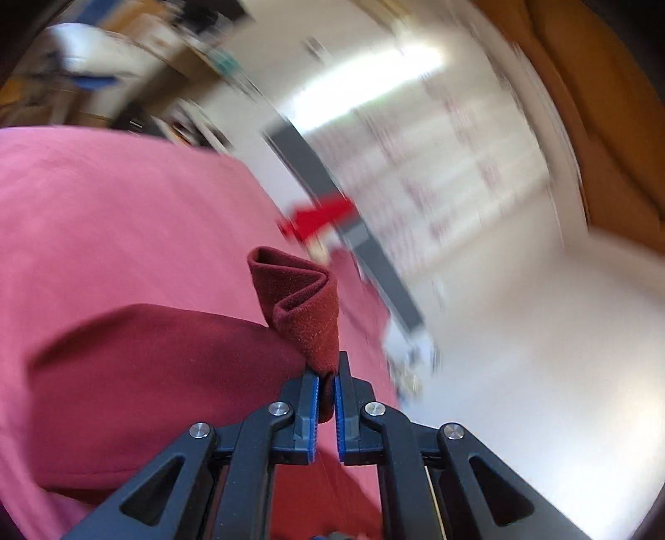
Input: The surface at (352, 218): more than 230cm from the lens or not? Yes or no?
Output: no
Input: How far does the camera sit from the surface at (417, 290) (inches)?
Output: 73in
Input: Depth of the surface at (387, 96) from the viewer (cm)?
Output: 130cm
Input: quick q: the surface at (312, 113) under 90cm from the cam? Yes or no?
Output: no
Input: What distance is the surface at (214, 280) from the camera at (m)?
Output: 0.48m
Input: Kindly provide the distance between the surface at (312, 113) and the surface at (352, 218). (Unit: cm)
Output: 73cm
